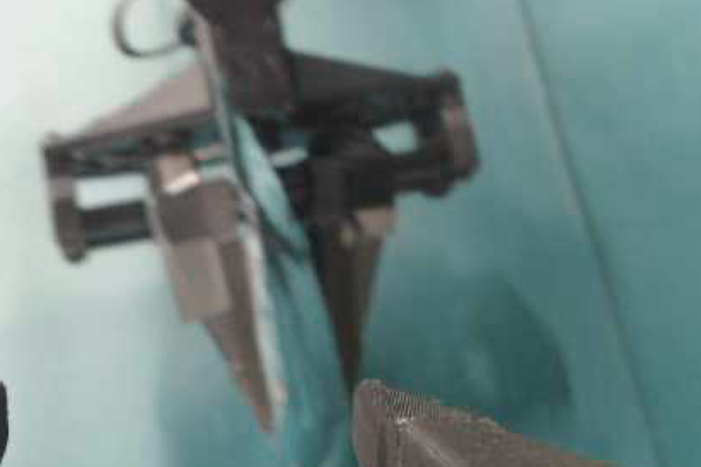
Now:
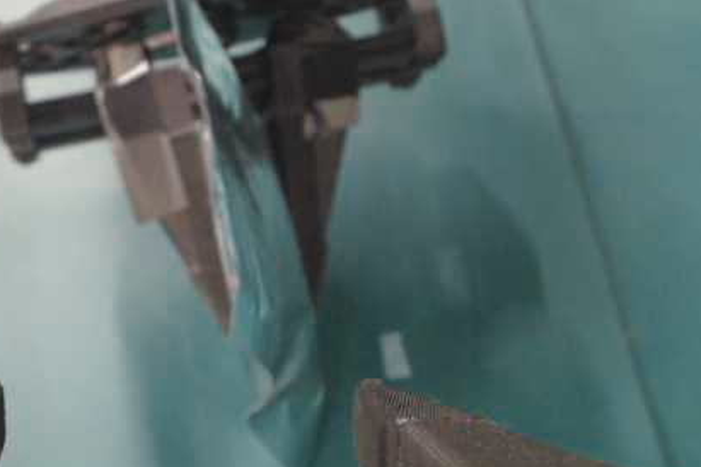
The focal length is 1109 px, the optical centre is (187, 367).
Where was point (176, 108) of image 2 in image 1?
[223, 216]
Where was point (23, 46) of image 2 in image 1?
[77, 154]
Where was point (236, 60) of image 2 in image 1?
[279, 170]
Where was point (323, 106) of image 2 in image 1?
[361, 215]
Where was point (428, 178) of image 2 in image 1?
[459, 281]
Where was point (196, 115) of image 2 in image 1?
[242, 222]
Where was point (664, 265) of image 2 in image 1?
[688, 370]
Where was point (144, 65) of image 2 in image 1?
[192, 175]
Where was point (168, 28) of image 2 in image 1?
[217, 141]
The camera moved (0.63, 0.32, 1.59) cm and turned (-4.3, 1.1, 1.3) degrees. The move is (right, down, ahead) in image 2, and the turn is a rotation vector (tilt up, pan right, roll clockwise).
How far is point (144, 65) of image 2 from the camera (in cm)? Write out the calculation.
In image 1: (192, 175)
Lens distortion: small
Corrected for the turn = (192, 175) rotated by (4.3, -1.1, -1.3) degrees = (165, 88)
Shift in y = 88 - 65 = 23 px
Pixels from centre = 88 - 367 = -279 px
Depth = (focal length · move down - pixels from centre · move ahead) / shift = (1109 · 0.32 - (-279) · 1.59) / 23 = (354.88 - (-443.61)) / 23 = 798.49 / 23 = 34.7 cm
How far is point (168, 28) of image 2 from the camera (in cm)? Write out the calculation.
In image 1: (217, 141)
Lens distortion: small
Corrected for the turn = (217, 141) rotated by (4.3, -1.1, -1.3) degrees = (190, 52)
Shift in y = 52 - 28 = 24 px
Pixels from centre = 52 - 367 = -315 px
Depth = (focal length · move down - pixels from centre · move ahead) / shift = (1109 · 0.32 - (-315) · 1.59) / 24 = (354.88 - (-500.85)) / 24 = 855.73 / 24 = 35.7 cm
